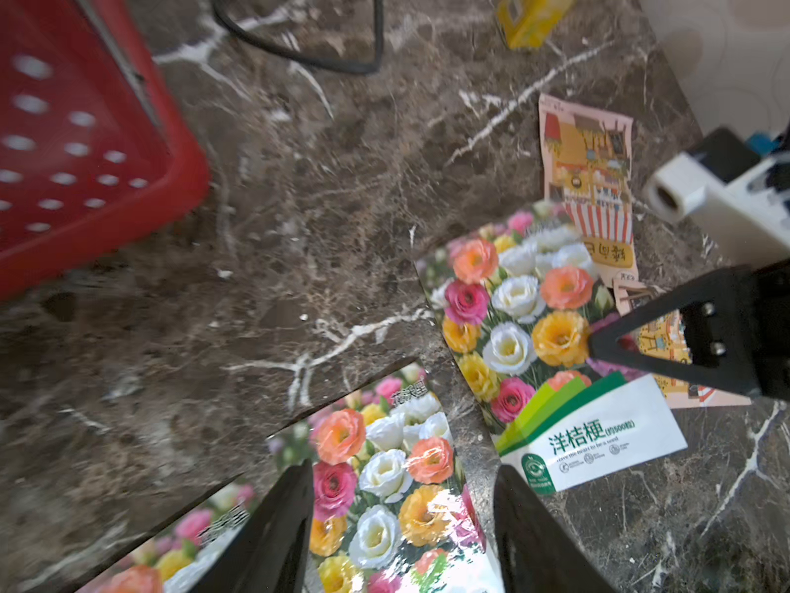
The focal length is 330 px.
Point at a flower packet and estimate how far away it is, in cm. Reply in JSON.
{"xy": [513, 287], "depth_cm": 24.2}
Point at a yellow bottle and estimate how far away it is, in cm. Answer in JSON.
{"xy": [530, 19], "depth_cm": 29.5}
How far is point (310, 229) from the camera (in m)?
0.24
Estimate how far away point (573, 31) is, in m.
0.36
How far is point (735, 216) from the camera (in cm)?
19.5
